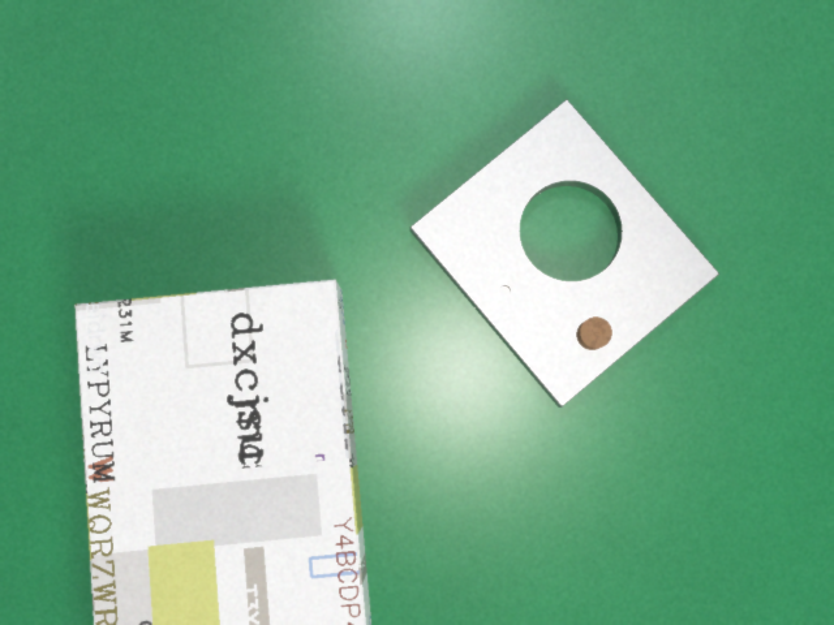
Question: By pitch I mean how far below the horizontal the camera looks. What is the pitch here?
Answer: Approximately 84 deg.

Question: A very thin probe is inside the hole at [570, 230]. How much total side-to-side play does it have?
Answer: Approximately 40 mm.

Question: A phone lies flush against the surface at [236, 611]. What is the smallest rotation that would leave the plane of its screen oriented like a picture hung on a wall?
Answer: Approximately 90 deg.

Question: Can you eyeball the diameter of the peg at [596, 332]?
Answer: Approximately 12 mm.

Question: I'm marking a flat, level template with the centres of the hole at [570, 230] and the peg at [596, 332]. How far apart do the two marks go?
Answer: Approximately 41 mm.

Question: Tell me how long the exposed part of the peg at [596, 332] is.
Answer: Approximately 10 mm.

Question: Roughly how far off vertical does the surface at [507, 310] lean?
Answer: Approximately 90 deg.

